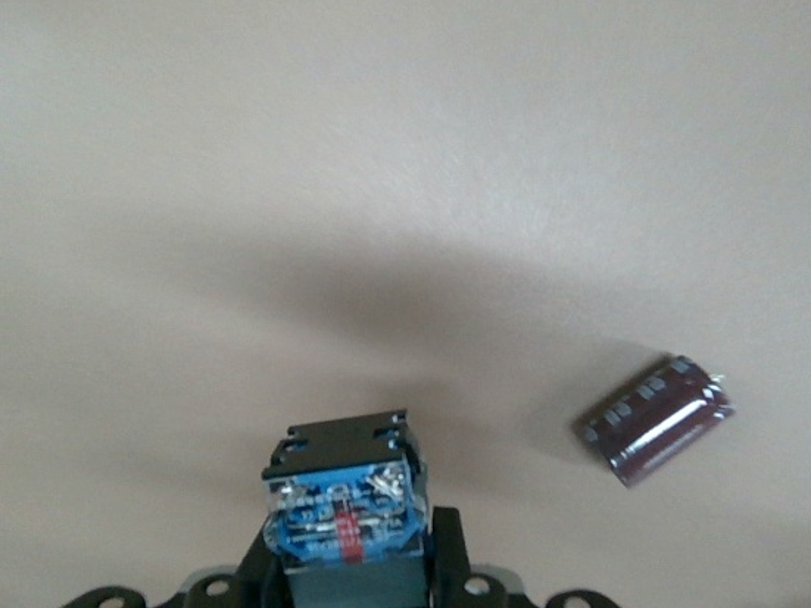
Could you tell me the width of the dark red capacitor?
Roughly 3.1 centimeters.
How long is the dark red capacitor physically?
Roughly 5.0 centimeters.
